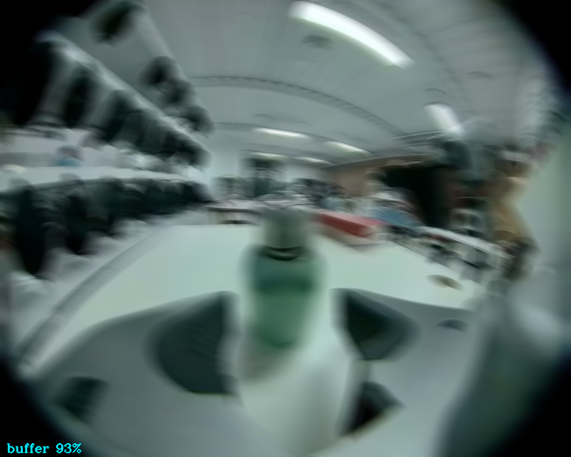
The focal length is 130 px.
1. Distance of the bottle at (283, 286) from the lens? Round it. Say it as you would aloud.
nine centimetres
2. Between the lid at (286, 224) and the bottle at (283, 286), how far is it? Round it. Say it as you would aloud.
four centimetres
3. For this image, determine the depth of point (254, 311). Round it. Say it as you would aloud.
eleven centimetres
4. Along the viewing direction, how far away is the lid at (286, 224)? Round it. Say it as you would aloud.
nine centimetres
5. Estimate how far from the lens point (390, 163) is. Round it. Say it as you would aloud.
three hundred fifty-three centimetres
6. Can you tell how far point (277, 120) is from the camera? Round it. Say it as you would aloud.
three hundred eleven centimetres
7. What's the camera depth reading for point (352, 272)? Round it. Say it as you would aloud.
twenty-five centimetres
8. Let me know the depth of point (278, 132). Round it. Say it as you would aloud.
three hundred sixteen centimetres
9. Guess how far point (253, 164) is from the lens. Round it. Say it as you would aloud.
four hundred sixty-six centimetres
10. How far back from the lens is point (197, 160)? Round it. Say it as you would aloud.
one hundred twenty-two centimetres
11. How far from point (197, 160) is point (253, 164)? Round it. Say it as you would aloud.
three hundred eighty centimetres
